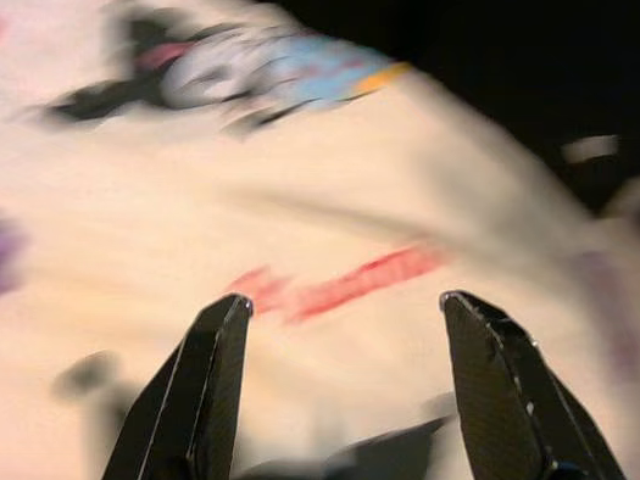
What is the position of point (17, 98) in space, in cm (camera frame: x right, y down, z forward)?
(-24.8, -11.6, 41.3)

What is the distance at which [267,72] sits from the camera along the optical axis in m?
0.428

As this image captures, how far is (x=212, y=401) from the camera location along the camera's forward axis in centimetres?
7.8

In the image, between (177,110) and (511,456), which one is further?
(177,110)

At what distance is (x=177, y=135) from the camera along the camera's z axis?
382mm

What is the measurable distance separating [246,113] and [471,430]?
0.349 metres

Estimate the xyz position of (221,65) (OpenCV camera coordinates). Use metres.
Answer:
(-0.085, -0.151, 0.438)

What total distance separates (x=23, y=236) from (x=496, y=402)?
31.3 cm

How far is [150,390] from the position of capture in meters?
0.078

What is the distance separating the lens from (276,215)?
13.43 inches

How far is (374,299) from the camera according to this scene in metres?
0.307

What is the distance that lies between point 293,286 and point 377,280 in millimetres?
54

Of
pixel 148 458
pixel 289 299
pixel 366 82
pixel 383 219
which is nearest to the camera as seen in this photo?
pixel 148 458

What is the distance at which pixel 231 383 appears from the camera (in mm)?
90

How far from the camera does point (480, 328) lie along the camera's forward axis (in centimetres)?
9.2

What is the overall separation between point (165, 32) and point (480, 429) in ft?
1.553

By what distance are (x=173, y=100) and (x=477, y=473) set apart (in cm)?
38.4

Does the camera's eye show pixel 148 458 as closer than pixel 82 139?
Yes

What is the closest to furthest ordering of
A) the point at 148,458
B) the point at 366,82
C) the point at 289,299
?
1. the point at 148,458
2. the point at 289,299
3. the point at 366,82

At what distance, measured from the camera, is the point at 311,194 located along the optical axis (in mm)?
359

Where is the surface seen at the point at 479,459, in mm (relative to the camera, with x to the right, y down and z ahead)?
(28, 39, 88)

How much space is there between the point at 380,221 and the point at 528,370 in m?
0.279

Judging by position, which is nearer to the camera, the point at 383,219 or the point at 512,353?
the point at 512,353
